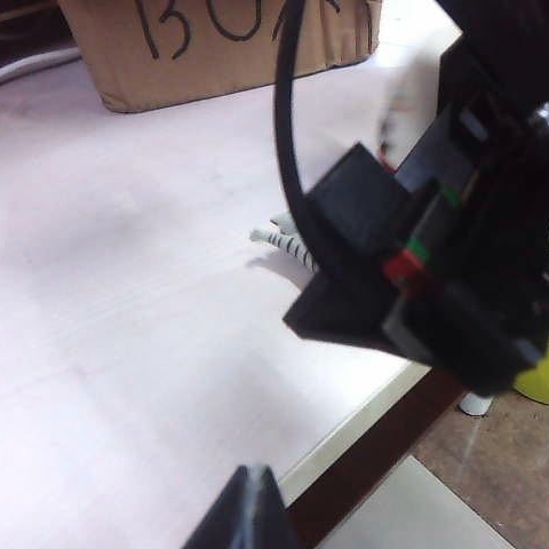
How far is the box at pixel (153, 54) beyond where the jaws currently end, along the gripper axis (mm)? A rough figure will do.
269 mm

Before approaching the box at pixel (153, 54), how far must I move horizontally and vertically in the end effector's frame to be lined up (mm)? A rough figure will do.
84 mm to the left, 44 mm up

